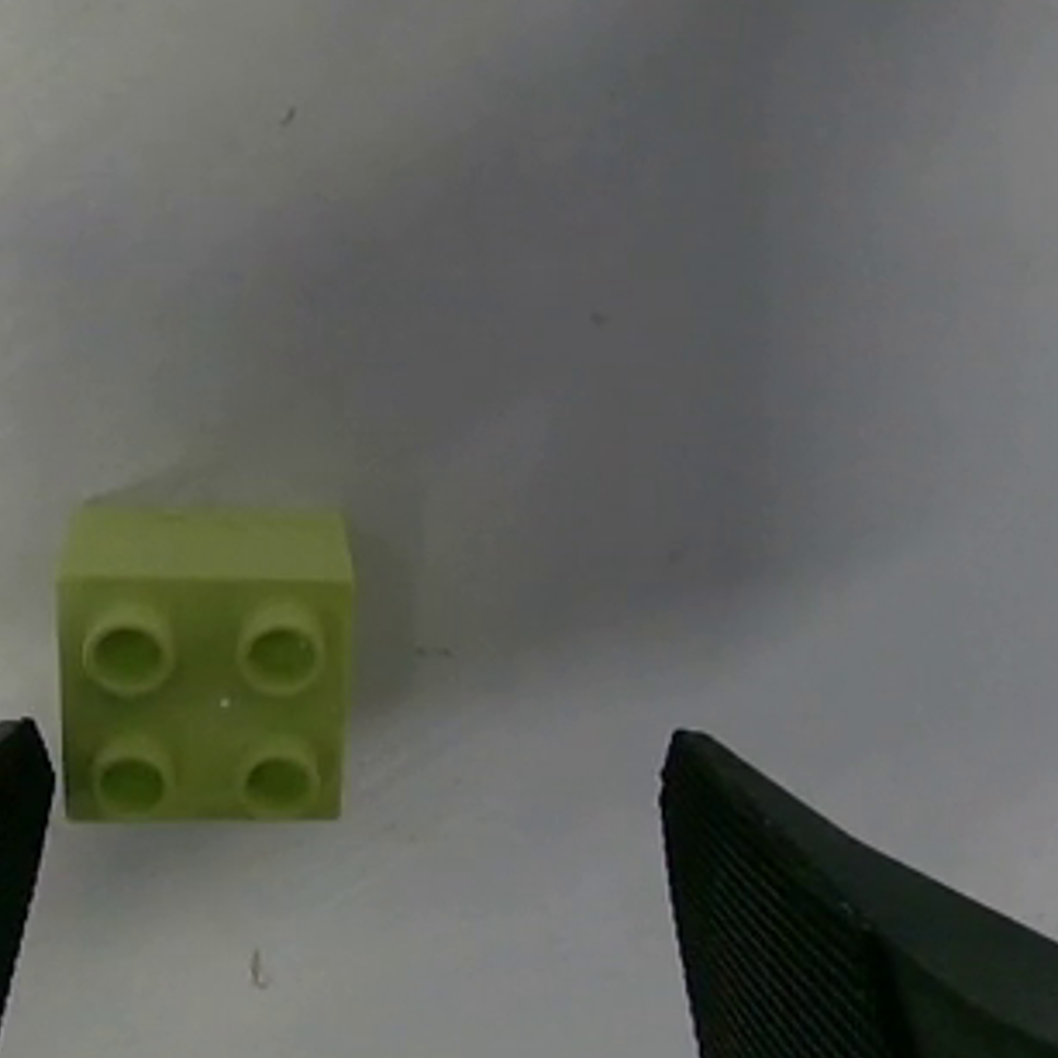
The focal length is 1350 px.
Query: Determine the physical width of the lime lego.
[A] 0.099 metres
[B] 0.031 metres
[C] 0.178 metres
[D] 0.055 metres
Result: B
Query: how far away is the bench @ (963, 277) from the camera in this shot
[A] 0.087 metres
[B] 0.153 metres
Result: B
